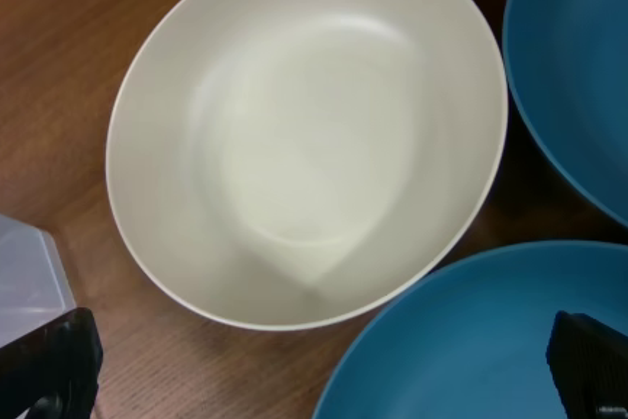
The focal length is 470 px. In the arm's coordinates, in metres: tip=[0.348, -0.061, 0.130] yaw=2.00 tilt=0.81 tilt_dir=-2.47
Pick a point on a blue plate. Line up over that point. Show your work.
Blue plate: at (445, 363)
Going straight down, the gripper lands at: (400, 333)
Error right in the picture ≈ 0.016 m
Error up in the picture ≈ -0.013 m
Picture right, in the arm's axes = (cos(yaw), sin(yaw)) = (cos(2.00), sin(2.00)) = (-0.416, 0.909)
Picture up, in the arm's axes = (-sin(yaw), cos(yaw)) = (-0.909, -0.416)
Move = error right · picture right + error up · picture up = 0.016 · (-0.416, 0.909) + (-0.013) · (-0.909, -0.416) = (0.005, 0.020) m
Target = tip + move = (0.348, -0.061) + (0.005, 0.020) = (0.353, -0.041) m
Distance to move = √(0.005² + 0.020²) = 0.021 m
Lined up already (within 0.02 m)? 0.021 ≥ 0.02, so no
